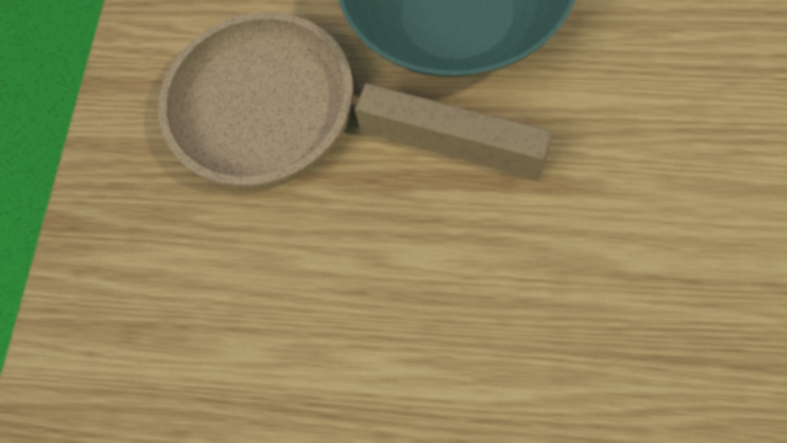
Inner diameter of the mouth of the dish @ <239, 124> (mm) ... 73
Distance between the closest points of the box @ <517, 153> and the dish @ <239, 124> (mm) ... 4
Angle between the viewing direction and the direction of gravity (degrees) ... 22
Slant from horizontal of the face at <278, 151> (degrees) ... 0
